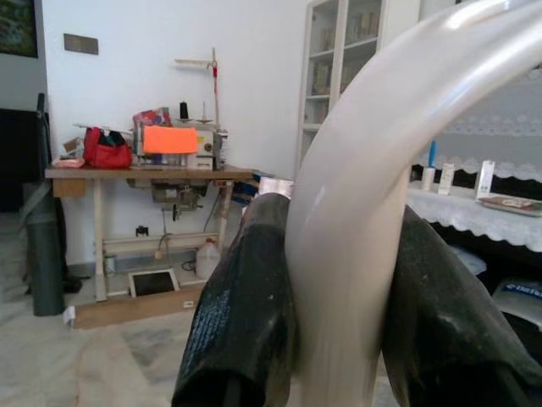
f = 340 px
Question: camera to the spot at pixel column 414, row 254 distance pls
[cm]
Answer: approx. 6.7 cm

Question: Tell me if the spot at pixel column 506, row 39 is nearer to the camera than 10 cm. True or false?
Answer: true

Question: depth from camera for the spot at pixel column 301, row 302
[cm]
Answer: approx. 6.5 cm

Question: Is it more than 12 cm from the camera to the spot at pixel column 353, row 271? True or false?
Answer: false

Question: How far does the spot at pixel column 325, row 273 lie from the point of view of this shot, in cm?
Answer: approx. 6.2 cm

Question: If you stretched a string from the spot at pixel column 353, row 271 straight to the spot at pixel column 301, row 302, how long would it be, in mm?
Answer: approx. 12 mm

